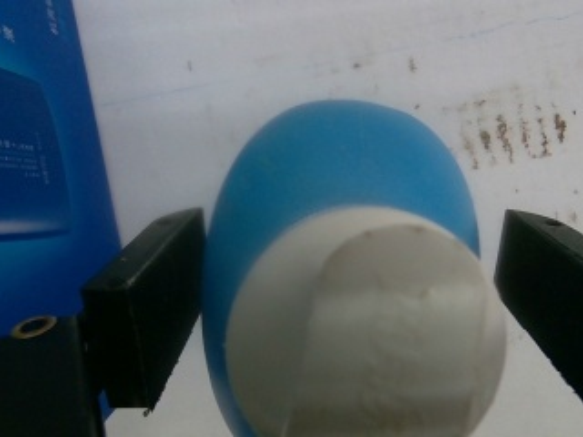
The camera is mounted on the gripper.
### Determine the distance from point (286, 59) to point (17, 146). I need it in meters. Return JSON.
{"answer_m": 0.137}

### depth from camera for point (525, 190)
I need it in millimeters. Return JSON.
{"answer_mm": 226}

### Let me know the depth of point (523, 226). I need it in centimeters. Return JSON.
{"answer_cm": 9.1}

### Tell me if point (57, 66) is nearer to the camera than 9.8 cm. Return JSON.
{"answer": false}

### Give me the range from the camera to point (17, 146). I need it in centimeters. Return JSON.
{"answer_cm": 16.0}

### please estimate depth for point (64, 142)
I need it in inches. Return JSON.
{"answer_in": 7.6}

